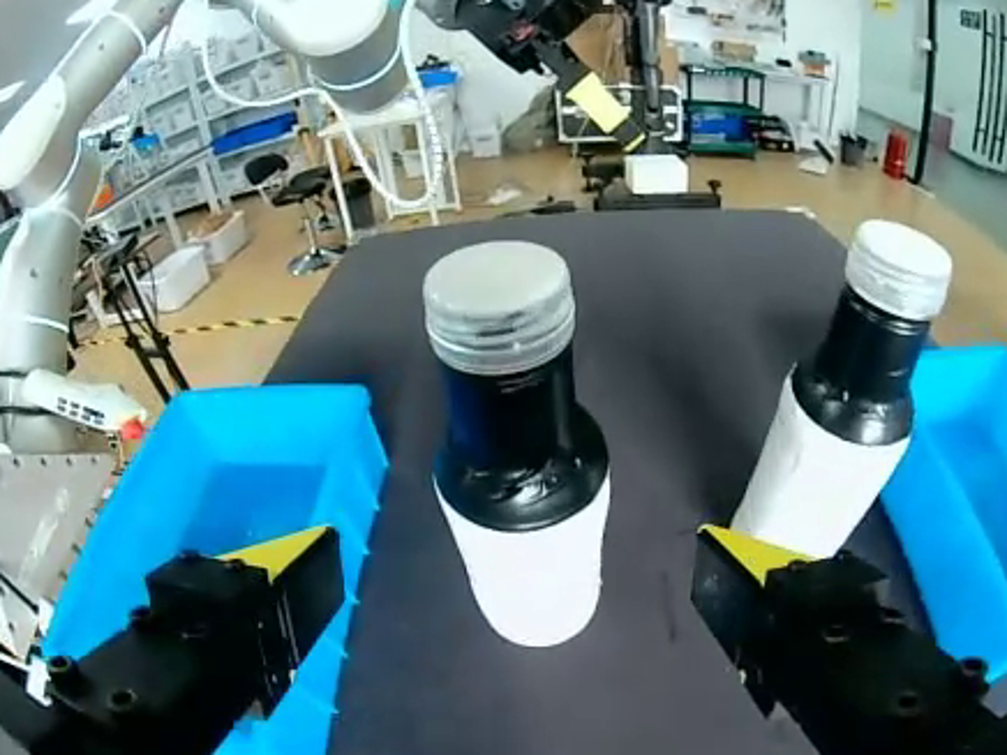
Starting from the centre of the picture, which direction leads toward the bottle at (834, 446), left or right? Answer in JSON. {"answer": "right"}
To start with the rightmost of the two items in the image, which should the arm pick up, the bottle at (834, 446) or the cap at (497, 298)? Answer in JSON. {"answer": "the bottle"}
